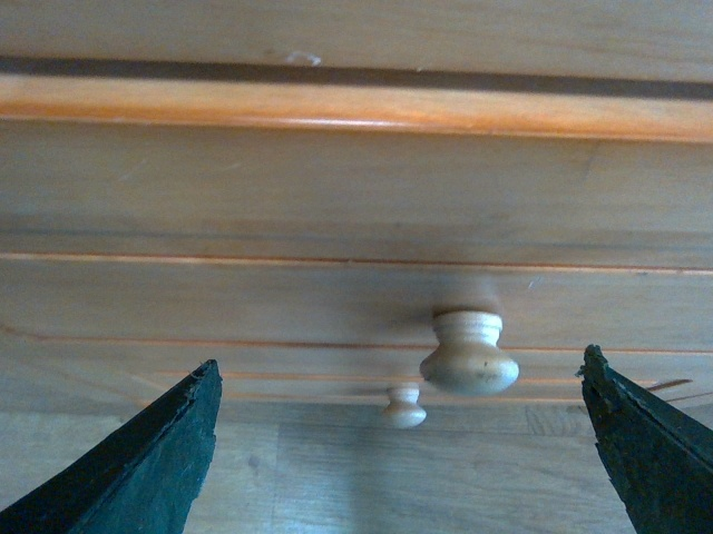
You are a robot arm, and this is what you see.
Q1. Range to the drawer @ (280, 302)? Answer in a sentence.
A1. From where the picture was taken, the drawer @ (280, 302) is about 10.6 cm away.

Q2. Give the range difference of the point at (401, 376) relative to the point at (484, 364). Answer in a sentence.
A2. The point at (401, 376) is farther from the camera than the point at (484, 364) by 12.0 cm.

Q3. In terms of distance to the camera, which is greater: the point at (38, 156) or the point at (256, 325)? Answer in a sentence.
A3. Of the pair the point at (38, 156) and the point at (256, 325), the one farther out is the point at (256, 325).

Q4. How far is the point at (408, 90) from me, looking through this camera? Answer in a sentence.
A4. The estimated depth of the point at (408, 90) from the camera is 5.6 cm.

Q5. Please tell me the depth of the point at (100, 167) as seen from the camera. Answer in a sentence.
A5. The distance between the lens and the point at (100, 167) is 6.5 cm.

Q6. The point at (401, 376) to the drawer @ (280, 302), how far? Answer in a sentence.
A6. The 3D distance between the point at (401, 376) and the drawer @ (280, 302) comes to 13.2 cm.

Q7. How far into the scene is the point at (390, 216), counting from the camera? Answer in a sentence.
A7. Along the camera's viewing axis, the point at (390, 216) is 7.0 cm out.

Q8. What is the true 3D distance from the point at (38, 156) to the point at (390, 216)? Answer in a sentence.
A8. The actual distance between the point at (38, 156) and the point at (390, 216) is close to 5.3 cm.

